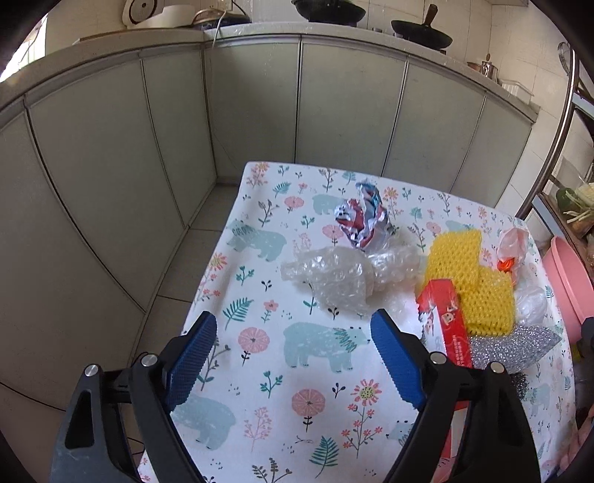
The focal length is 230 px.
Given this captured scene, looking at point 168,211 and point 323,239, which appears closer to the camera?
point 323,239

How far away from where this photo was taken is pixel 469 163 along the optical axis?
813 mm

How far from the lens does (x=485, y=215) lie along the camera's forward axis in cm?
27.9

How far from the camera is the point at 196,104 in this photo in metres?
0.693

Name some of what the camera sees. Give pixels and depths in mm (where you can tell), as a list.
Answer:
- red box [450, 326]: 132 mm
- crumpled foil wrapper [362, 219]: 201 mm
- clear bubble-wrap wad [334, 279]
- bear-and-flower cloth [308, 371]: 150 mm
- silver scrubber [512, 345]

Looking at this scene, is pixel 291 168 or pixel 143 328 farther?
pixel 143 328

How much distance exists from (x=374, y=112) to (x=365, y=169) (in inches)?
10.99

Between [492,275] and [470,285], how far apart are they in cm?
4.1

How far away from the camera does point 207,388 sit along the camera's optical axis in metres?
0.133

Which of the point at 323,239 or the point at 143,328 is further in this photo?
the point at 143,328

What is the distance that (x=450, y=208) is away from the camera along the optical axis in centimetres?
28.2

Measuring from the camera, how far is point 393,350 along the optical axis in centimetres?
8.3

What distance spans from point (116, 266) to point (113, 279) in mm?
36

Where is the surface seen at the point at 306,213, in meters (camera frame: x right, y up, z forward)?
(0.012, 0.046, 0.259)

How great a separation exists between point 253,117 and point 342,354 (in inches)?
37.13

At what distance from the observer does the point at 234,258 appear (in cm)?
20.7

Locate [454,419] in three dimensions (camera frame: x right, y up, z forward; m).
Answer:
(0.129, -0.136, 0.115)

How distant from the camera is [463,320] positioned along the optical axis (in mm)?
134
